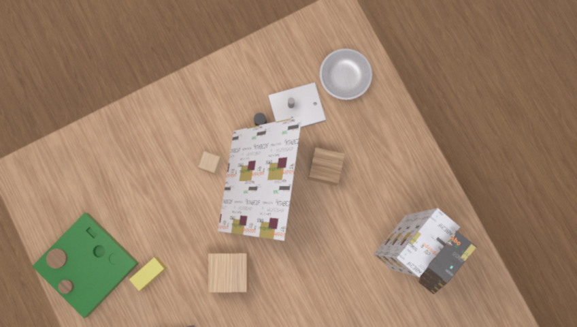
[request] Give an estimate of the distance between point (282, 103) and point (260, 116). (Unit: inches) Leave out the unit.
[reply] 1.8
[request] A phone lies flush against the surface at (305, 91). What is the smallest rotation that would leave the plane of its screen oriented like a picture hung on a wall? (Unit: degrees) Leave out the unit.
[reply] 90
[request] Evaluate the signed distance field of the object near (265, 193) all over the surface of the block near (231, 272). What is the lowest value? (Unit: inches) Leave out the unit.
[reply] 1.0
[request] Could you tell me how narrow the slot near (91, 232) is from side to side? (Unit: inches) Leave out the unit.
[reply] 0.3
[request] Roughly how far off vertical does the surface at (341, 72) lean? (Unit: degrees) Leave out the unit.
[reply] 90
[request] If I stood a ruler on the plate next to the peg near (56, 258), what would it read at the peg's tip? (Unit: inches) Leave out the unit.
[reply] 0.3
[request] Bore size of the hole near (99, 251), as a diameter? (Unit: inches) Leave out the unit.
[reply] 0.7
